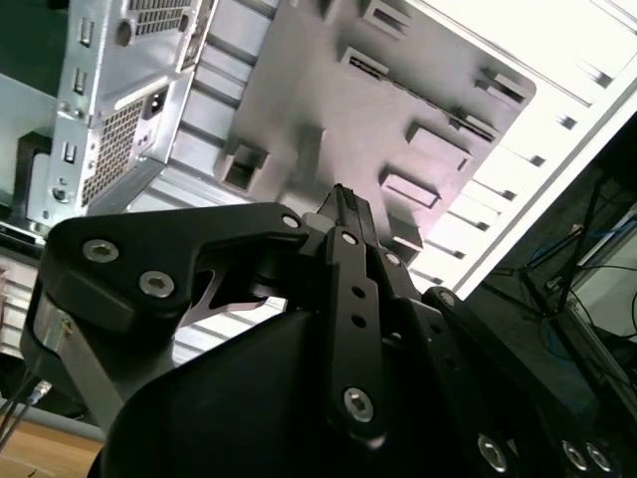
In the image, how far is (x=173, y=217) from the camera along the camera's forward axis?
0.315 ft

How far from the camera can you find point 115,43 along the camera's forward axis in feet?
0.57

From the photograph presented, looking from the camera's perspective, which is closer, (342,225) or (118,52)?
(342,225)

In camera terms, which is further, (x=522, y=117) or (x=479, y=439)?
(x=522, y=117)

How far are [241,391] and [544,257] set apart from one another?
147.9cm

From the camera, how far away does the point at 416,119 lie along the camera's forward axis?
0.34 meters

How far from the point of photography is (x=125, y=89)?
8.17 inches

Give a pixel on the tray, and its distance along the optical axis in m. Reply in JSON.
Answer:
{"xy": [328, 90], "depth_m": 0.330}

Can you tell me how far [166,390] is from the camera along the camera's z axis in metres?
0.06

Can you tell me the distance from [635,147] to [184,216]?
1349 millimetres

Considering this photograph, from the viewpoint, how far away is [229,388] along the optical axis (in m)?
0.07

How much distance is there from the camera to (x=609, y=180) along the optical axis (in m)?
1.16

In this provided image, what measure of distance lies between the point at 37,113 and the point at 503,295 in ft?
4.71

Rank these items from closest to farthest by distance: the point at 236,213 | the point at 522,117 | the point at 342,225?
the point at 236,213 < the point at 342,225 < the point at 522,117

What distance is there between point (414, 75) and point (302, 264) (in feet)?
0.85

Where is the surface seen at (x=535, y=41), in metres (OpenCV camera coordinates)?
(0.174, -0.155, 0.310)

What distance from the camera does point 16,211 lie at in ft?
0.71

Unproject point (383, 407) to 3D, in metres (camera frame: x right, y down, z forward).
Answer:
(0.011, 0.030, 0.068)
